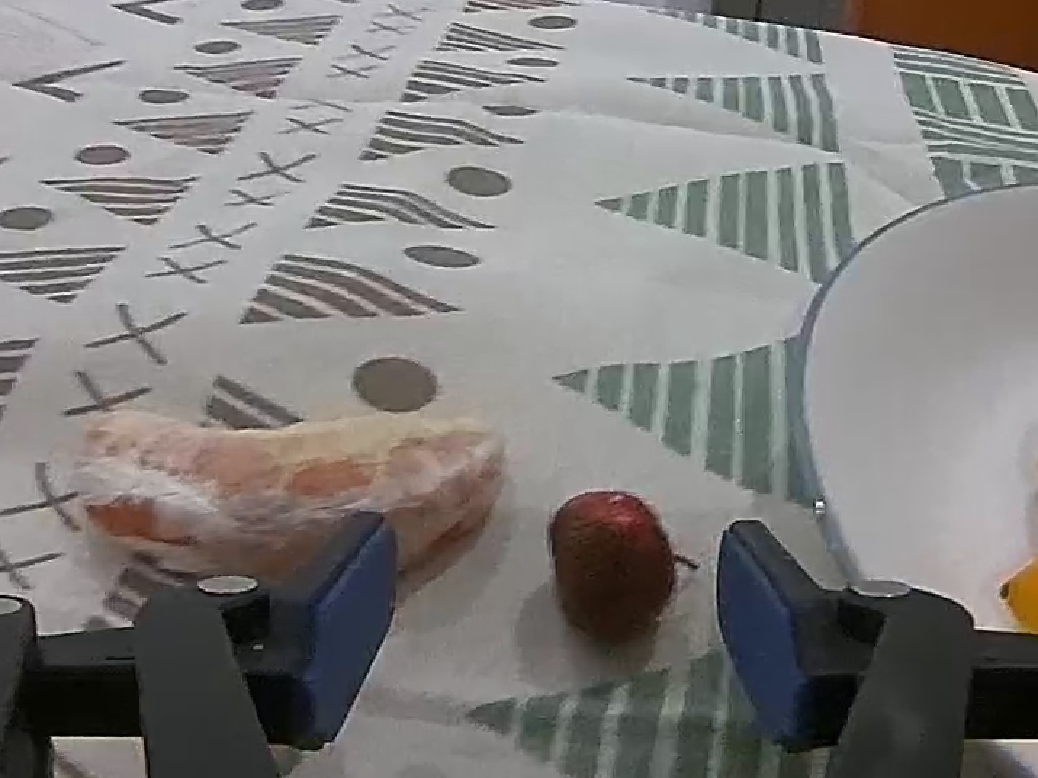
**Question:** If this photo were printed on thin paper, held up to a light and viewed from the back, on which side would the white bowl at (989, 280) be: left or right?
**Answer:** left

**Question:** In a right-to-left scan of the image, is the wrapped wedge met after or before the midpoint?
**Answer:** after

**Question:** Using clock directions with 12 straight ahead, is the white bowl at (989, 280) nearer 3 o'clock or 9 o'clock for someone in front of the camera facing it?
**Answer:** 9 o'clock

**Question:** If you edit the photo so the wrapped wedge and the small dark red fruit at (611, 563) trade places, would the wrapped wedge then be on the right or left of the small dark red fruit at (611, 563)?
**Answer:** right

